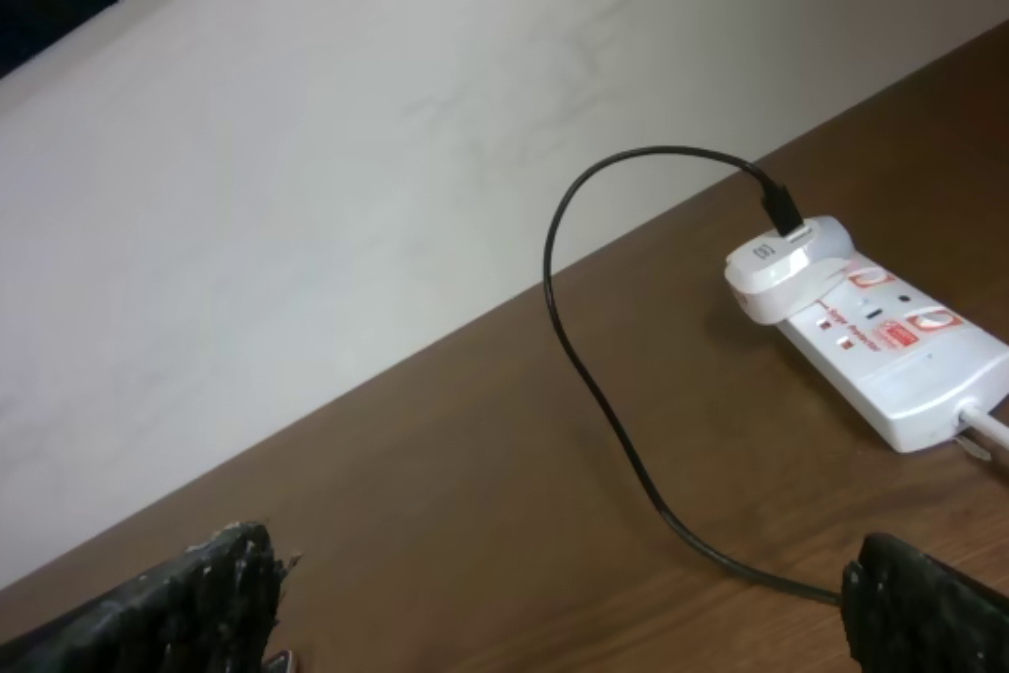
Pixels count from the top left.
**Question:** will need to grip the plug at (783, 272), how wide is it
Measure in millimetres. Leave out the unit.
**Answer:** 48

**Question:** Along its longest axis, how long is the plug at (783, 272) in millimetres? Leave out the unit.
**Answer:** 72

